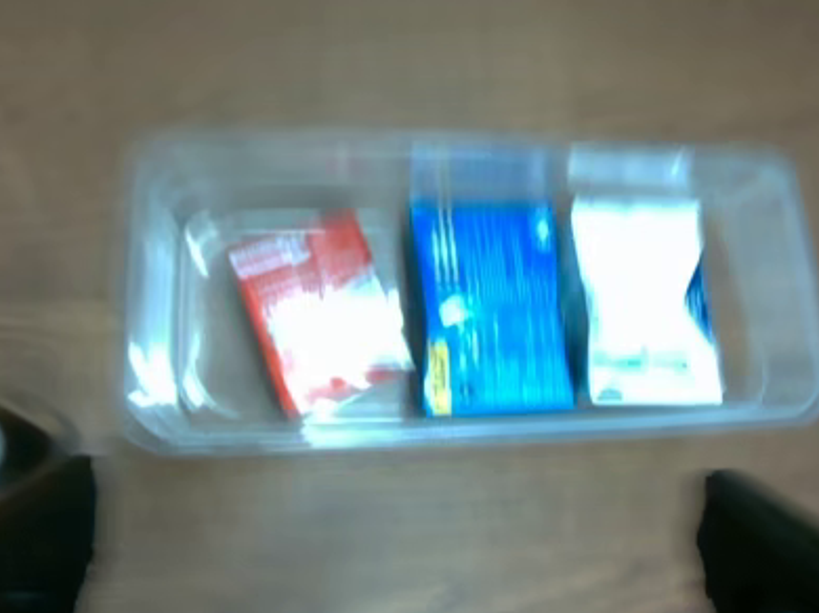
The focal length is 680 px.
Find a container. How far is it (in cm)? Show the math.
Pixel: (227, 187)
Edges: (127, 292), (817, 292)
Apparent size = 817 - 127 = 690 px
Real size ≈ 42.8 cm
Distance = focal length * real size / apparent size = 680 * 42.8 / 690 = 42.2 cm
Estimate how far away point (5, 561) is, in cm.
7.3
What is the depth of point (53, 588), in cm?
8.4
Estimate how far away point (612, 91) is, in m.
0.453
